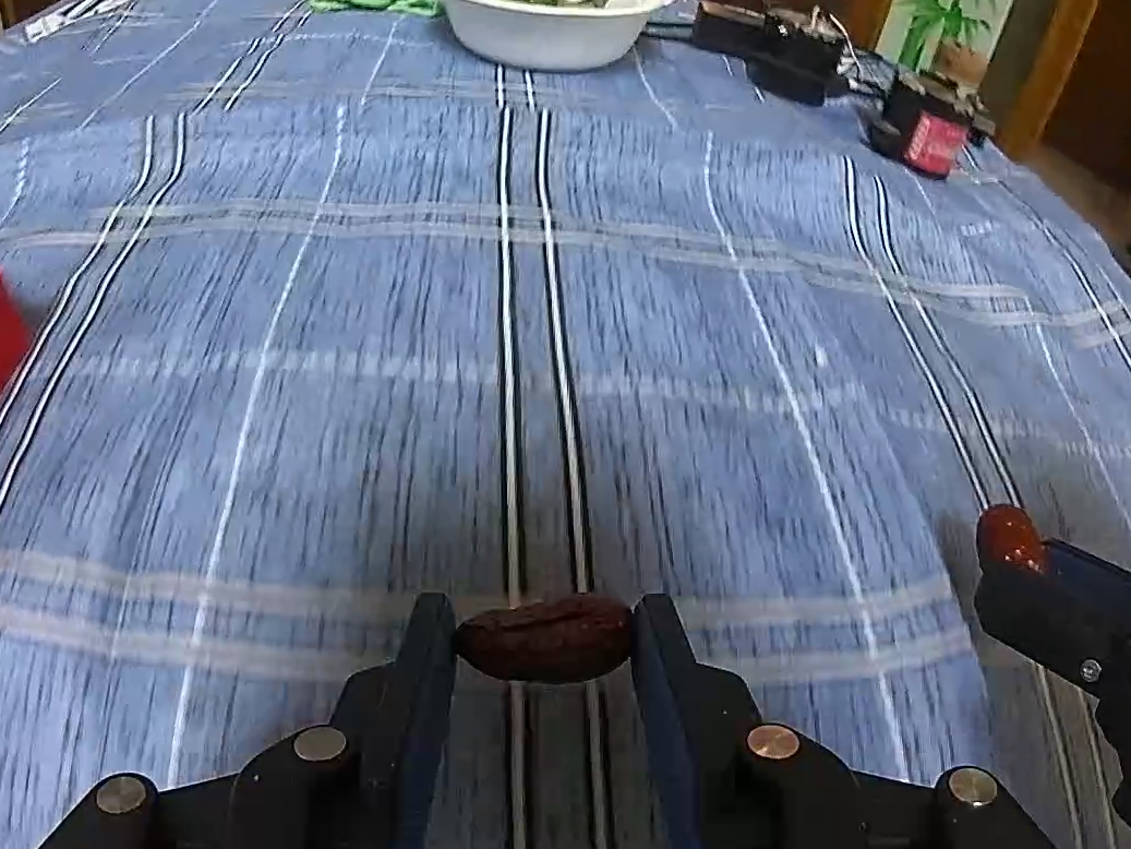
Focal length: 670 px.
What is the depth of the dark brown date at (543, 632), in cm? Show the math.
Real size ~ 1.5 cm
Edge pixels: (538, 600), (553, 684)
Size in pixels = sqrt((553 - 538)**2 + (684 - 600)**2) = 85 px
Depth = focal length * real size / size in pixels = 670 * 1.5 / 85 = 11.8 cm
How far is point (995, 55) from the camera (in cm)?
63.5
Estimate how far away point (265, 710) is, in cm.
12.1
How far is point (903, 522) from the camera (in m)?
0.17
